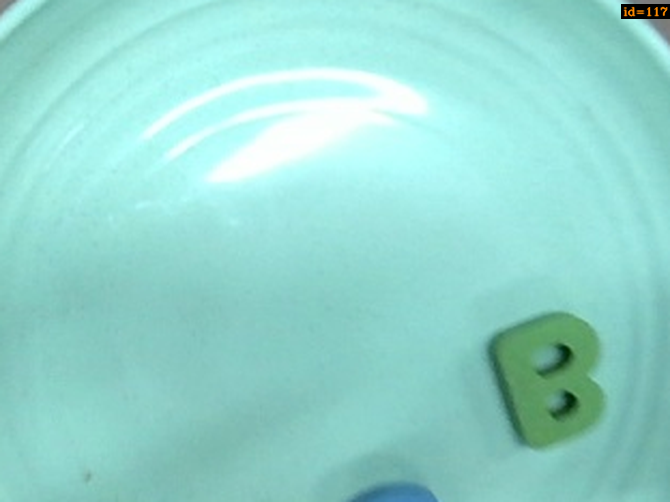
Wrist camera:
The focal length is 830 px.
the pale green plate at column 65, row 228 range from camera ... 19.5 cm
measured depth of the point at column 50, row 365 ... 19.8 cm
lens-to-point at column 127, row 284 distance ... 19.8 cm
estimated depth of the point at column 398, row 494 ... 20.3 cm
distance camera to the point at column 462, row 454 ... 20.7 cm
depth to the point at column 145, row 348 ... 20.0 cm
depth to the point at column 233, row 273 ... 20.0 cm
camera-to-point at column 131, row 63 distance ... 19.0 cm
